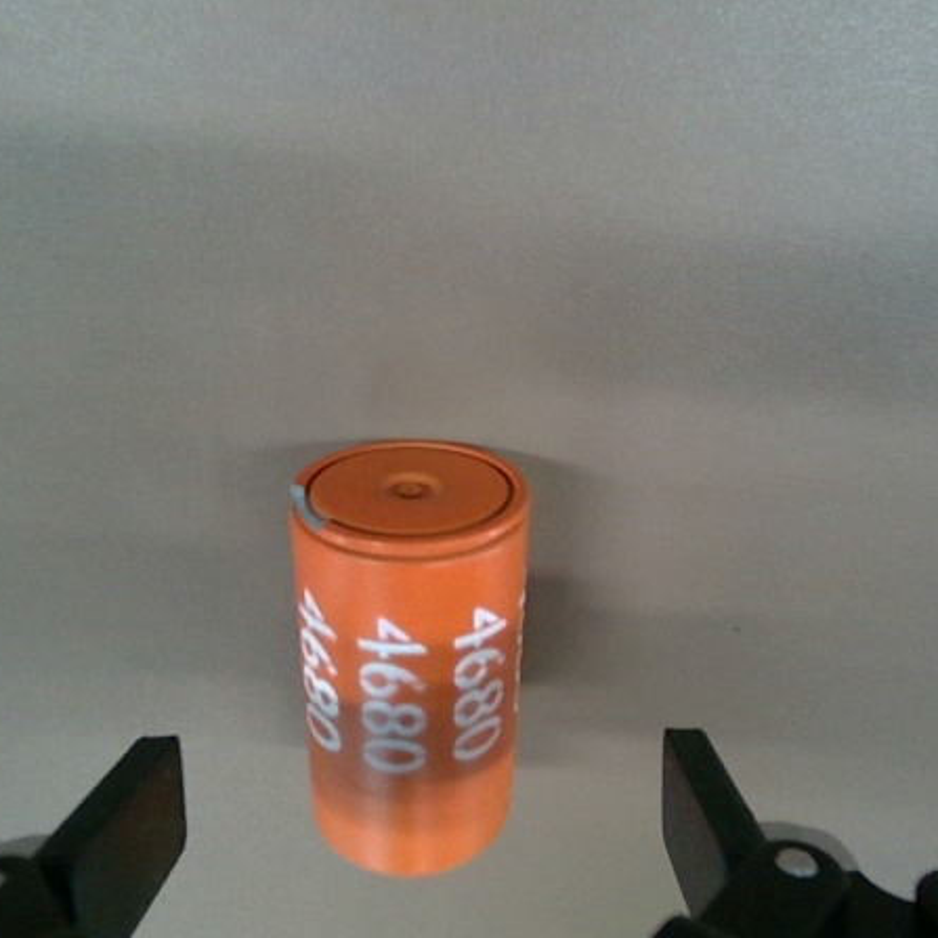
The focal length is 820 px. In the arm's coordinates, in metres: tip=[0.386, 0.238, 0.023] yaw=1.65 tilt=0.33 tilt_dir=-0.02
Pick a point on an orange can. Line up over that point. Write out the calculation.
Orange can: at (410, 529)
Going straight down, the gripper lands at: (427, 751)
Gap right in the image ≈ -0.001 m
Gap up in the image ≈ 0.052 m
Image right, in the arm's axes = (cos(yaw), sin(yaw)) = (cos(1.65), sin(1.65)) = (-0.079, 0.997)
Image up, in the arm's axes = (-sin(yaw), cos(yaw)) = (-0.997, -0.079)
Move = gap right · image right + gap up · image up = -0.001 · (-0.079, 0.997) + 0.052 · (-0.997, -0.079) = (-0.052, -0.005) m
Goal = tip + move = (0.386, 0.238) + (-0.052, -0.005) = (0.334, 0.233) m
Length of the move = √((-0.052)² + (-0.005)²) = 0.052 m
Lined up already (within 0.02 m)? 0.052 ≥ 0.02, so no
